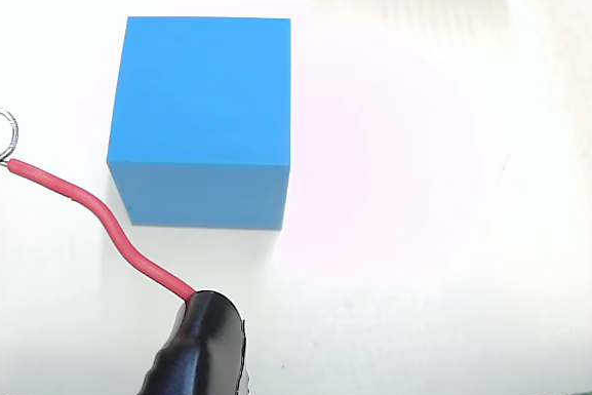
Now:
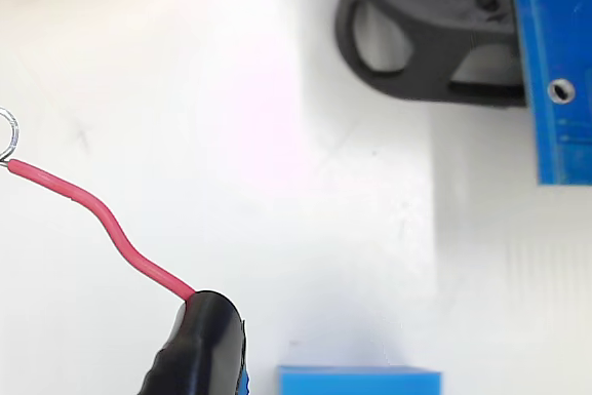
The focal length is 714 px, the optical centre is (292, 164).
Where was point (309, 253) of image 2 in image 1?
[178, 12]
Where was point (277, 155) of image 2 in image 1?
out of view
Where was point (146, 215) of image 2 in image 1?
out of view
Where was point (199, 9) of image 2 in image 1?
out of view
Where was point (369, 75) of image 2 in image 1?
out of view
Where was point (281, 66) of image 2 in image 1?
out of view
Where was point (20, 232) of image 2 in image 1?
out of view
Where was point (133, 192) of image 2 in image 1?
out of view
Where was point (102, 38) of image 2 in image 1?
out of view
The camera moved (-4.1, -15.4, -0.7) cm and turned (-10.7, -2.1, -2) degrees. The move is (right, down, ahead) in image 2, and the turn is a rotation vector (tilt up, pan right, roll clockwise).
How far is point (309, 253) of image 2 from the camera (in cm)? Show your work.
Match in image 1: (178, 12)
Lens distortion: too large to triangulate
Depth by eye ≈ 28.3 cm
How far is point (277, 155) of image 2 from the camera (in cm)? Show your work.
Match in image 1: out of view, so can't triangulate
Depth by eye ≈ 29.3 cm
